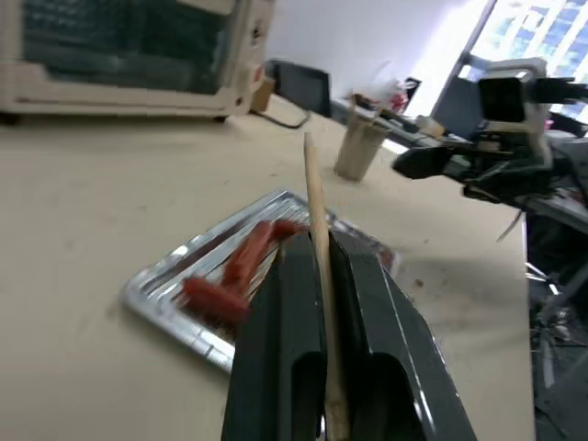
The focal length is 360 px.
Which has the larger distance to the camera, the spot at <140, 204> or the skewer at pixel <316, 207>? spot at <140, 204>
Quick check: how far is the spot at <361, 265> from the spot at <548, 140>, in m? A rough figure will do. 0.34
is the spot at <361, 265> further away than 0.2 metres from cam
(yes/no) No
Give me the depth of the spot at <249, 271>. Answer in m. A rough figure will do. 0.24
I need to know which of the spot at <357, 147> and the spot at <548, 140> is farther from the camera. spot at <357, 147>
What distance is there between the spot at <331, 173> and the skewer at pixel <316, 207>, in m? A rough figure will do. 0.42
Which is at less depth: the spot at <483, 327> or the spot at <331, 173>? spot at <483, 327>
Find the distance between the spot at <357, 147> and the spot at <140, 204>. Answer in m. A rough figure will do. 0.33
